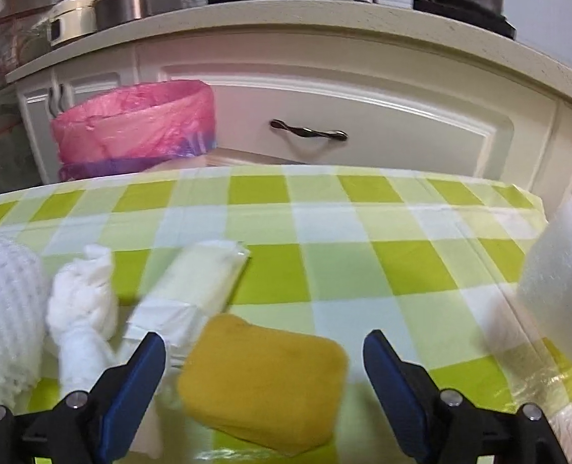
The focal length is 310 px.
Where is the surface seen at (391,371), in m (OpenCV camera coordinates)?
(0.035, 0.044, 0.089)

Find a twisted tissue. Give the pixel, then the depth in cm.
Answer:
(83,308), 13.0 cm

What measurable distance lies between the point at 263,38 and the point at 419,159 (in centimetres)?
29.5

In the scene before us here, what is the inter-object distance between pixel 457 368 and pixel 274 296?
0.122 m

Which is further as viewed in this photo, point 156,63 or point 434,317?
point 156,63

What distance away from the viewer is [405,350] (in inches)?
6.27

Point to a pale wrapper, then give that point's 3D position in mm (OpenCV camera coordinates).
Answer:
(196, 288), at (-48, 30, 162)

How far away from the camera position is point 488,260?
22.7 cm

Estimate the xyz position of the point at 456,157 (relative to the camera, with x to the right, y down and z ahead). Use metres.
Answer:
(0.247, -0.111, 0.396)

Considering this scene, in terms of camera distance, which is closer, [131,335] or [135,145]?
[131,335]

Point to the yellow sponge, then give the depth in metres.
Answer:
(267, 384), 0.113 metres

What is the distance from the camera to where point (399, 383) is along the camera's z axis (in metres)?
0.082

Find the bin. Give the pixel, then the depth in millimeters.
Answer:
(136, 127), 315 millimeters

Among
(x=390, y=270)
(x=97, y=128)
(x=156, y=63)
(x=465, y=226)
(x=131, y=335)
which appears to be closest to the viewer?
(x=131, y=335)

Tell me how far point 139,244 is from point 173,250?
0.030 meters

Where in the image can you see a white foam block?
(570, 288)

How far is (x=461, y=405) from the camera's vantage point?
0.216 feet

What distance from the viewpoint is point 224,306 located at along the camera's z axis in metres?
0.172

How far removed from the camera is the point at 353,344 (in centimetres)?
16.3

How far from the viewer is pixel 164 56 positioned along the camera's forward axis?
48.8 cm

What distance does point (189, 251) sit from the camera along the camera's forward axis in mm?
187

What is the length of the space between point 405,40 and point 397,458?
1.413 ft

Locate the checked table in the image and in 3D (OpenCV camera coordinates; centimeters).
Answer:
[368,227], at (6.8, -0.4, 25.3)
